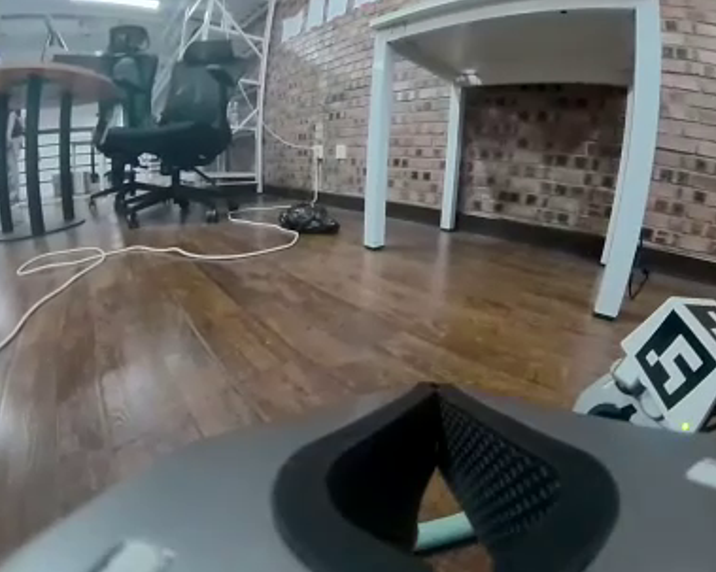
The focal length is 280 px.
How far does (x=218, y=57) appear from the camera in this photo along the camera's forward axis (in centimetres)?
143.6

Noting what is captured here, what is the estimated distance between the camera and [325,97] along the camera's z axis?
172.6 cm

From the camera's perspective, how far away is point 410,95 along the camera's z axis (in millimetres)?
1269

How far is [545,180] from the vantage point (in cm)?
93.2

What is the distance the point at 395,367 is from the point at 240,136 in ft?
9.817

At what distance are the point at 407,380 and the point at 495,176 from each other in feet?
3.513

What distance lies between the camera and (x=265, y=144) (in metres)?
2.419

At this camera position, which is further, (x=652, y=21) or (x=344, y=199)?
(x=344, y=199)

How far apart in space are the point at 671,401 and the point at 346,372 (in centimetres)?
35.9

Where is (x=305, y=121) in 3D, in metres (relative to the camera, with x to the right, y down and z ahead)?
(-0.440, -1.196, 1.940)

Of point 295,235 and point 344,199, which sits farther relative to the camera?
point 344,199

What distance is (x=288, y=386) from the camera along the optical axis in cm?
37.7

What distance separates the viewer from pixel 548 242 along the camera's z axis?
0.991 m

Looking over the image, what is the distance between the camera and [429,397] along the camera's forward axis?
101 millimetres

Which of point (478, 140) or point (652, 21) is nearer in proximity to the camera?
point (652, 21)

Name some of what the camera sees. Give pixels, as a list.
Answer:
- round table (27, 85)

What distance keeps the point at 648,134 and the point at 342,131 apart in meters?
1.686

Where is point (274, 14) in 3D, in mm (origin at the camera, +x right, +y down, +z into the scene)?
(-925, -2411, 1962)
